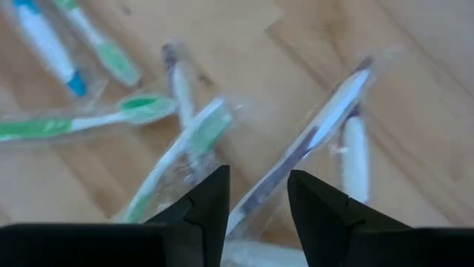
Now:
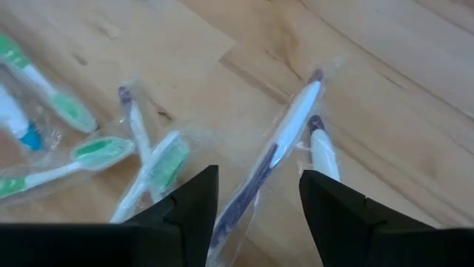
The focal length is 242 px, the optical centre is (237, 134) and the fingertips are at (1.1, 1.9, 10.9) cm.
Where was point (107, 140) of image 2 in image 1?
[152, 98]
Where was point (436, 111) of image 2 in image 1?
out of view
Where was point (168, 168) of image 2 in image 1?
[209, 134]
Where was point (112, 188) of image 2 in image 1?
[151, 142]
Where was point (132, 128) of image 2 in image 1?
[175, 89]
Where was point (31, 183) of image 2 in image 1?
[78, 126]
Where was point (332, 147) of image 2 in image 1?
[364, 135]
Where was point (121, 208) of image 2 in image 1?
[161, 164]
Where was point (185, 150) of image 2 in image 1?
[227, 119]
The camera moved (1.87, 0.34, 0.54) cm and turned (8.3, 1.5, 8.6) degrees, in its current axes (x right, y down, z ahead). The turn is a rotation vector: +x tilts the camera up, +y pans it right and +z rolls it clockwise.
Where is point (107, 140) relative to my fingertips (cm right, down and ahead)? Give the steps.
Same point in image 1: (152, 98)
Lens distortion: small
With the camera's turn undone = (152, 98) rotated by (-8.3, -1.5, -8.6) degrees = (144, 147)
Parallax in x = 144 - 107 = 37 px
Pixels from centre = 144 - 237 = -93 px
Depth = (focal length · move right - pixels from centre · move ahead) / parallax = (242 · 1.87 - (-93) · 0.54) / 37 = (452.54 - (-50.22)) / 37 = 502.76 / 37 = 13.6 cm
Right of the camera = (x - centre x) · depth / focal length = (107 - 237) · 13.6 / 242 = -7.3 cm
Down from the camera = (y - centre y) · depth / focal length = (140 - 134) · 13.6 / 242 = 0.3 cm
Offset = (right, down, depth) - fingertips = (-7.3, 0.3, 13.6) - (1.1, 1.9, 10.9) = (-8.4, -1.6, 2.7) cm
Between the fingers? no
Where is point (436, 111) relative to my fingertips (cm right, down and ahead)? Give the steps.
Same point in image 1: out of view, so can't triangulate
Depth by eye ≈ 15.7 cm
Right of the camera ≈ 13.1 cm
Down from the camera ≈ -1.5 cm
Offset = (right, down, depth) - fingertips = (13.1, -1.5, 15.7) - (1.1, 1.9, 10.9) = (12.0, -3.4, 4.8) cm
Between the fingers? no
